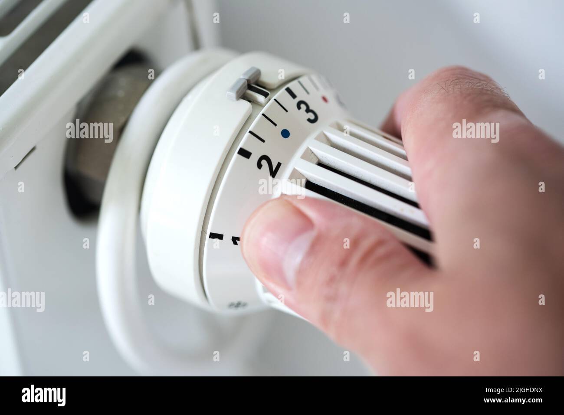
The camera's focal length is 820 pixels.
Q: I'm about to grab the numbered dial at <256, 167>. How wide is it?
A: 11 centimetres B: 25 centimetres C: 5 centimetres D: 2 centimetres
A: C
